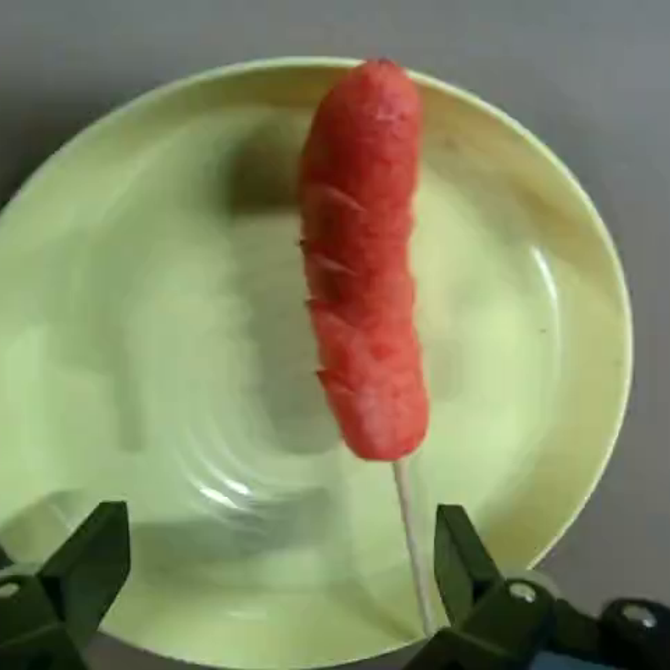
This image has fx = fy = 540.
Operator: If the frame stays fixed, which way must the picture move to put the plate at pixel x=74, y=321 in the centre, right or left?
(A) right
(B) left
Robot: A
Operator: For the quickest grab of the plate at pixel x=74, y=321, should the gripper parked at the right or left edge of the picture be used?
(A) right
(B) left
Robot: B
